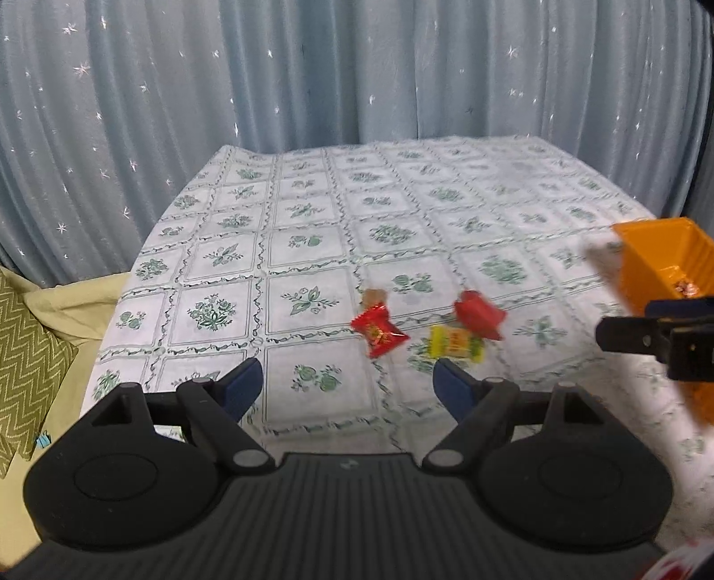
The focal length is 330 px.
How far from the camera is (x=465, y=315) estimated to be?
0.259 m

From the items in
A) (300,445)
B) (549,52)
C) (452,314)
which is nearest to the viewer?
(300,445)

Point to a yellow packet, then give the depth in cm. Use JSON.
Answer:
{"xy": [454, 342], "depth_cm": 26.2}

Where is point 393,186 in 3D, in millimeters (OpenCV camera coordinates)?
(70, -145, 491)

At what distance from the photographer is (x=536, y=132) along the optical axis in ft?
2.331

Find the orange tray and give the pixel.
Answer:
(655, 250)

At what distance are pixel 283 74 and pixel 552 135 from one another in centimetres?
76.6

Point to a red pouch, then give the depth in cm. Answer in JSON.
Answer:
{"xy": [478, 315], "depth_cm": 25.3}

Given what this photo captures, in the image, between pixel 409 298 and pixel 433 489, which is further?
pixel 409 298

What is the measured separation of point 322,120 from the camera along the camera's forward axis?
710mm

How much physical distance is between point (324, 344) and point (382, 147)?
49.0cm

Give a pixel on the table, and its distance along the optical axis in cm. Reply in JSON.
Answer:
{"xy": [402, 209], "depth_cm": 43.7}

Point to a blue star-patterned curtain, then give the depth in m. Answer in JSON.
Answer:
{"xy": [358, 75], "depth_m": 0.600}

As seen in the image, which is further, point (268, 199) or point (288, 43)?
point (288, 43)

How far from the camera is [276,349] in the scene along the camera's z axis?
28.1 cm

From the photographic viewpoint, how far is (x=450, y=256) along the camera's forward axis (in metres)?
0.353

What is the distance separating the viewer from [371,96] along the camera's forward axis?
62.2 cm

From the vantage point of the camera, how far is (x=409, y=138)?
68.8 centimetres

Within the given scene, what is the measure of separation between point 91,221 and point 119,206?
0.149 m

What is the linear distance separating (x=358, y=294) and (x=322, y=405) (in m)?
0.122

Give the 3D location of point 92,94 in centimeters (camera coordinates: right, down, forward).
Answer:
(-56.4, -41.3, 48.0)

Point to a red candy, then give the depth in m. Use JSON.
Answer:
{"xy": [380, 331], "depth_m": 0.268}

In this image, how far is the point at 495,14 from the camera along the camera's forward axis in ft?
1.714
